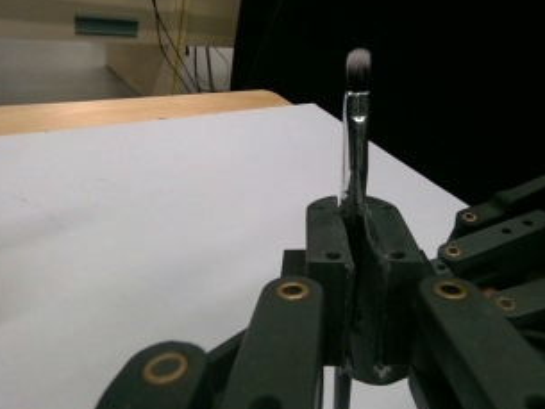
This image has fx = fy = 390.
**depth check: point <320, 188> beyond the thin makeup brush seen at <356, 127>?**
yes

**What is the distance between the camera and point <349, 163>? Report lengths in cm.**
about 9.7 cm

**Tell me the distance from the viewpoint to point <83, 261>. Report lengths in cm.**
about 28.5 cm

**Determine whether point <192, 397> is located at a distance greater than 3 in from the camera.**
no

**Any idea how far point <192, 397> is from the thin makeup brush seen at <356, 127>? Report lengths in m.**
about 0.069 m

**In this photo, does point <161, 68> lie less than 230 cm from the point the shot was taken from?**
yes

